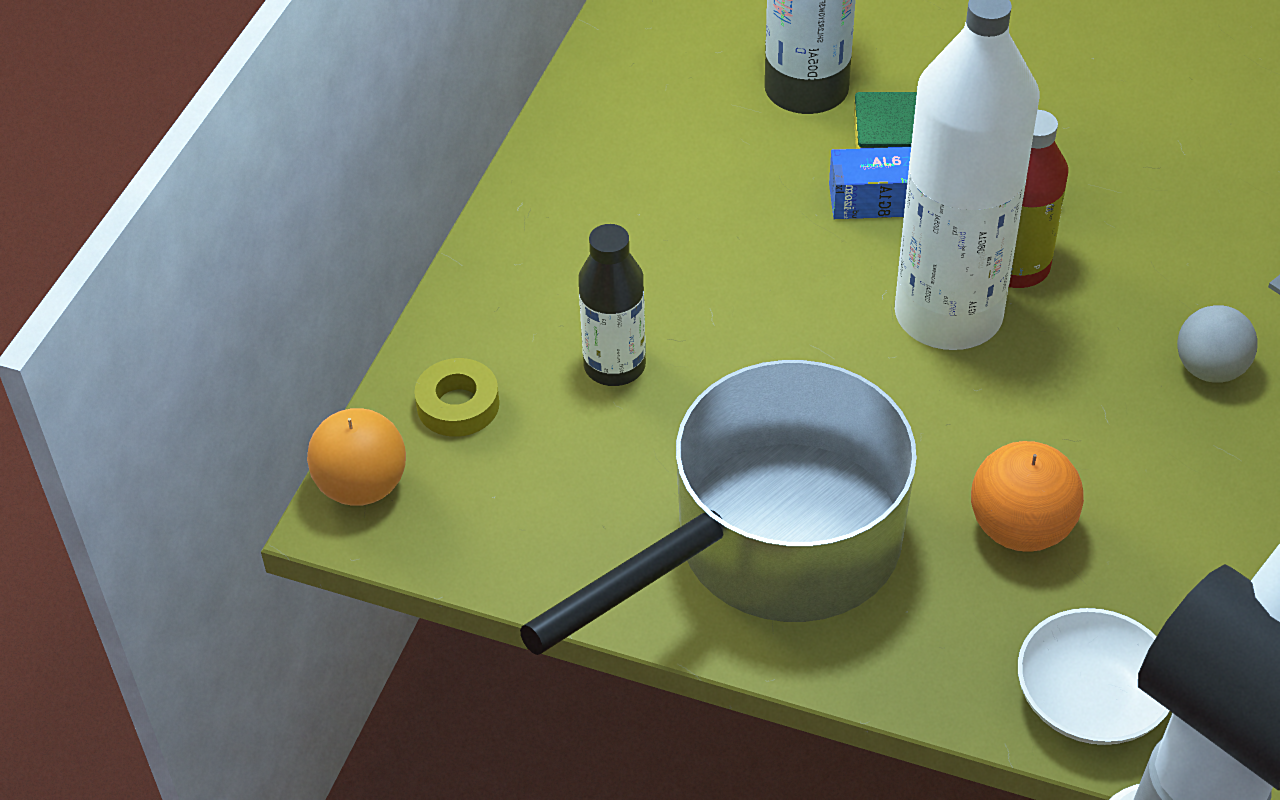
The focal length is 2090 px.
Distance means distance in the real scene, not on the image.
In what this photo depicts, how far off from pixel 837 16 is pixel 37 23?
1.79 metres

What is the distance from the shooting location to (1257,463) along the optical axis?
5.202ft

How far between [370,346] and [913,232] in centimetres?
68.7

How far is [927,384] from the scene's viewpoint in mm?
1644

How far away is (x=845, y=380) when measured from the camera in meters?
1.53

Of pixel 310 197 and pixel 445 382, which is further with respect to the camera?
pixel 310 197

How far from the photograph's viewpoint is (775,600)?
1.48 meters

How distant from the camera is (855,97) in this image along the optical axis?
182.8 centimetres

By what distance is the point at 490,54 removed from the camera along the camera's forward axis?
220.7 centimetres

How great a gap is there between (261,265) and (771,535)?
53.8cm

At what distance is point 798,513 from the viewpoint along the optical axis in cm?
155.9

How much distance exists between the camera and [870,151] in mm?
1760

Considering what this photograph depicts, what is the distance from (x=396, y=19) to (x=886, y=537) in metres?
0.77

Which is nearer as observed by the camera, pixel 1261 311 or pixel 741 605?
pixel 741 605

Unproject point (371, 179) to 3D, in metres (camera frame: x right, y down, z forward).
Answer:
(-0.255, -0.209, 1.983)

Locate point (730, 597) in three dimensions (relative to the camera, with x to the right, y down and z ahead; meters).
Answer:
(0.065, 0.142, 1.502)

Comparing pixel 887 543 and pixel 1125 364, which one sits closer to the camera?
pixel 887 543

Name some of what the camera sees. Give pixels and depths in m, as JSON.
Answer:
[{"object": "bowl", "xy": [1089, 676], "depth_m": 1.460}, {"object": "ball", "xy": [1217, 343], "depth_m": 1.596}]
